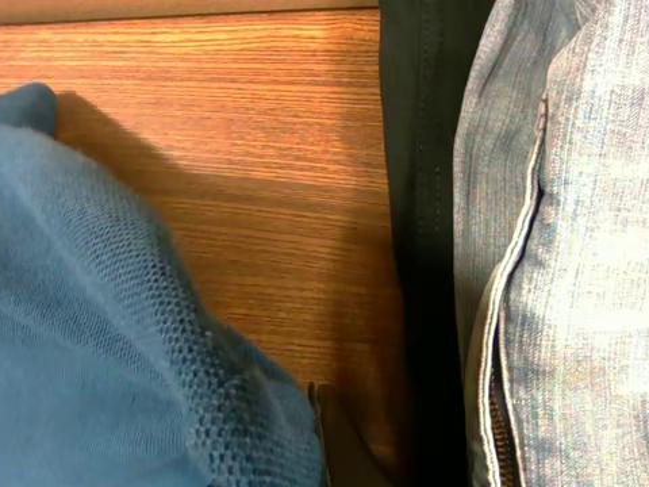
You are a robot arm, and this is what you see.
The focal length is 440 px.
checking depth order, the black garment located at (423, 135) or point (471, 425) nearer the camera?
point (471, 425)

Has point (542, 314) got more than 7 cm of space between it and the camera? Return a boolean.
true

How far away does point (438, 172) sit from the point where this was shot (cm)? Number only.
17.6

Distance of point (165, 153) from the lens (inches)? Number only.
9.0

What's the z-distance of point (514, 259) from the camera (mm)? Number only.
127

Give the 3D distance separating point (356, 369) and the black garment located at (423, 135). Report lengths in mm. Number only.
108

